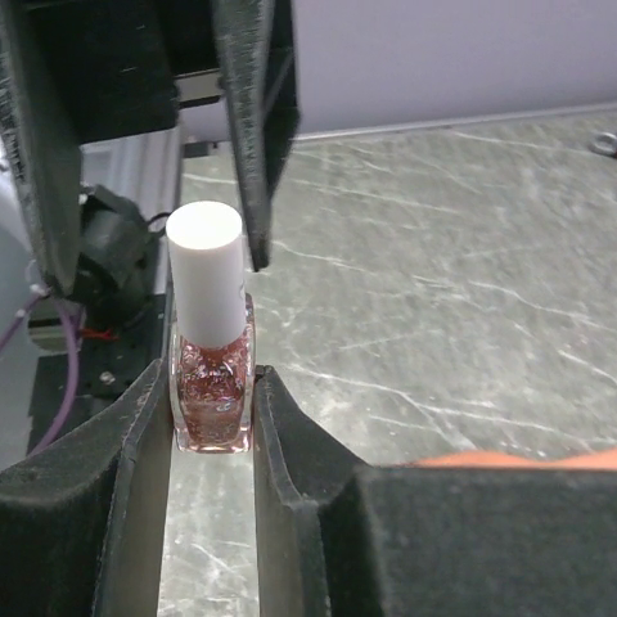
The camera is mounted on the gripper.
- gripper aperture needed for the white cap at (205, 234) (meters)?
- 0.015 meters
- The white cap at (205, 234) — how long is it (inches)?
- 1.3 inches
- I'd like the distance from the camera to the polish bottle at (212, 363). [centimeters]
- 12.9 centimeters
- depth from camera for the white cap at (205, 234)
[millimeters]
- 111 millimeters
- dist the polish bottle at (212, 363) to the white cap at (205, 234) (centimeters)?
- 3.2 centimeters
